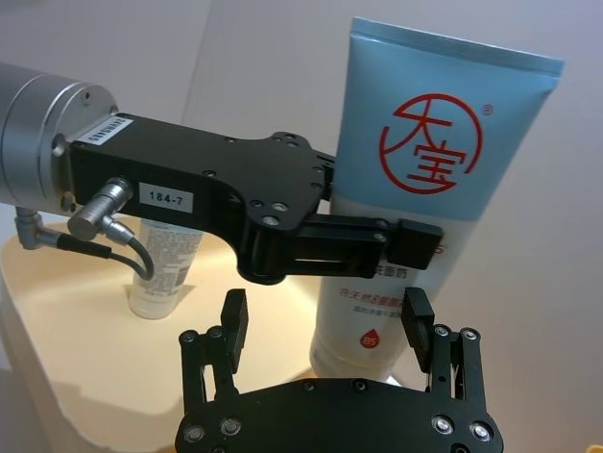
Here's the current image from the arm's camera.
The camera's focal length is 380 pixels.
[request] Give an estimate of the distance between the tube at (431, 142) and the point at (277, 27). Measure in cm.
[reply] around 50 centimetres
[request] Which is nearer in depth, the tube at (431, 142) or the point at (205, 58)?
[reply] the tube at (431, 142)
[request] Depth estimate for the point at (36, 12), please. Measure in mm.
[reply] around 509 millimetres
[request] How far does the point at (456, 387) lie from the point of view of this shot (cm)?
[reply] around 13 centimetres
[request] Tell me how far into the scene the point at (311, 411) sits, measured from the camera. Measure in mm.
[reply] around 111 millimetres
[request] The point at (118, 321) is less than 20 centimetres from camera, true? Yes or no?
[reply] no
